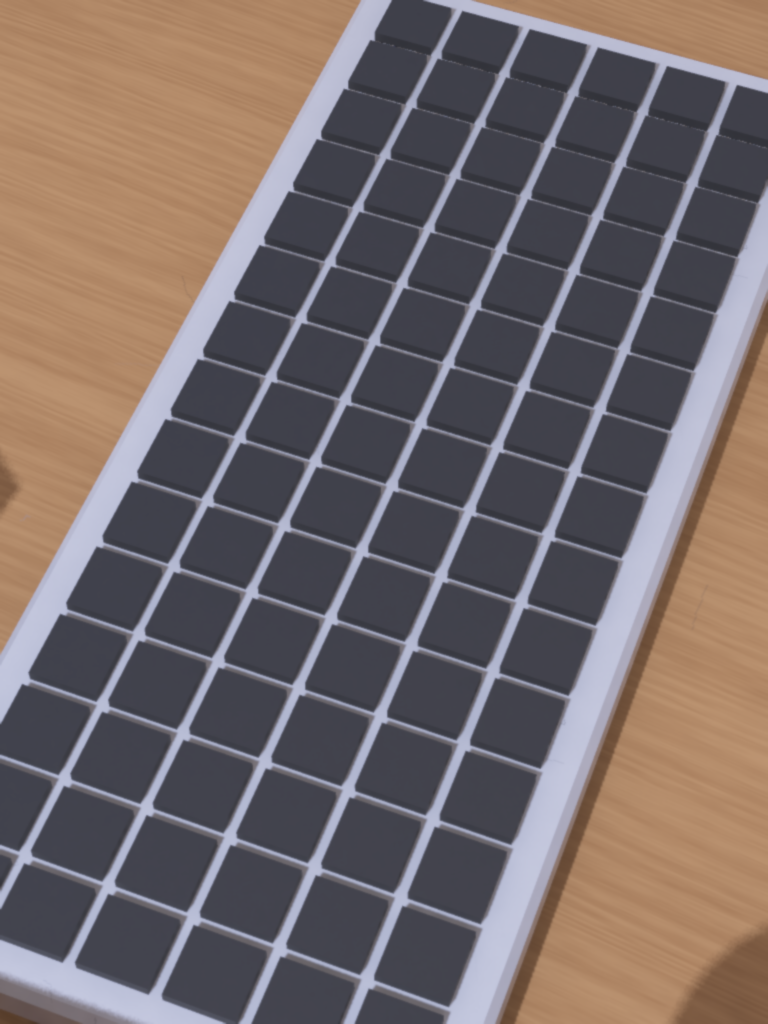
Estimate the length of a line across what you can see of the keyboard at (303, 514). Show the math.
True size ≈ 13.0 cm
Edge pixels: (116, 445), (641, 639)
Size in the image = √((641 - 116)² + (639 - 445)²) = 560 px
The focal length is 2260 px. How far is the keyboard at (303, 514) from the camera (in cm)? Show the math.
Depth = focal length · true size / size in the image = 2260 · 13.0 / 560 = 52.5 cm
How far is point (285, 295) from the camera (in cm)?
54.9
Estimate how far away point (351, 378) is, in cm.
53.9
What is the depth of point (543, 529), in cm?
51.5
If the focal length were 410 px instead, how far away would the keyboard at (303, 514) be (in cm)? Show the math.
Depth = focal length · true size / size in the image = 410 · 13.0 / 560 = 9.5 cm
